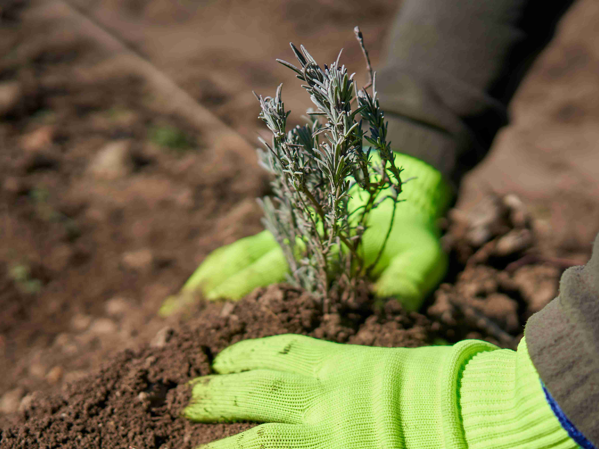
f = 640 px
- Check whether the distance from the camera to the lavender plant is below 50 cm.
- Yep
- Tell me which of the glove finger at pixel (251, 398) and the blue stitching on glove at pixel (569, 425) is more distant from the lens.
- The glove finger
- The sweatshirt cuff at pixel (585, 388): more than 17 cm from the lens or not?
- Yep
- What's the straight distance from the sweatshirt cuff at pixel (585, 388) over to the lavender plant at pixel (327, 176)?
- Around 18.7 cm
- Along the viewing direction, how far away is the gardening glove at pixel (380, 426)?
- Around 36.7 cm
- Need to know the nearer one: the glove cuff at pixel (516, 428) or point (246, 391).
- The glove cuff at pixel (516, 428)
- Estimate the distance from the camera to point (354, 306).
- Around 47.2 cm
